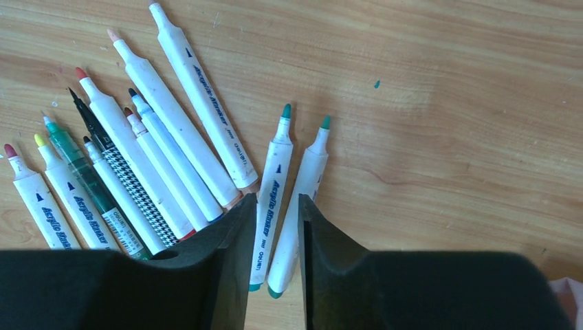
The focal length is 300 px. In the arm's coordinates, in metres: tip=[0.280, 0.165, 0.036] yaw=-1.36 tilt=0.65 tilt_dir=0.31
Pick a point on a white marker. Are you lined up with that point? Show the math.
White marker: pixel (140, 71)
Spot straight below the gripper: (279, 194)
Gap right in the image ≈ -0.071 m
Gap up in the image ≈ 0.064 m
Image right, in the arm's axes = (cos(yaw), sin(yaw)) = (cos(-1.36), sin(-1.36)) = (0.209, -0.978)
Image up, in the arm's axes = (-sin(yaw), cos(yaw)) = (0.978, 0.209)
Move = gap right × image right + gap up × image up = -0.071 × (0.209, -0.978) + 0.064 × (0.978, 0.209) = (0.048, 0.083) m
New position = tip + move = (0.280, 0.165) + (0.048, 0.083) = (0.328, 0.248) m
Length of the move = √(0.048² + 0.083²) = 0.096 m
Lined up (within 0.02 m)? 0.096 ≥ 0.02, so no
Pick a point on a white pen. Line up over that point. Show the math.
White pen: pixel (179, 51)
Spot straight below the gripper: (279, 194)
Gap right in the image ≈ -0.050 m
Gap up in the image ≈ 0.074 m
Image right, in the arm's axes = (cos(yaw), sin(yaw)) = (cos(-1.36), sin(-1.36)) = (0.209, -0.978)
Image up, in the arm's axes = (-sin(yaw), cos(yaw)) = (0.978, 0.209)
Move = gap right × image right + gap up × image up = -0.050 × (0.209, -0.978) + 0.074 × (0.978, 0.209) = (0.062, 0.064) m
New position = tip + move = (0.280, 0.165) + (0.062, 0.064) = (0.342, 0.229) m
Length of the move = √(0.062² + 0.064²) = 0.089 m
Lined up to begin with (within 0.02 m)? 0.089 ≥ 0.02, so no
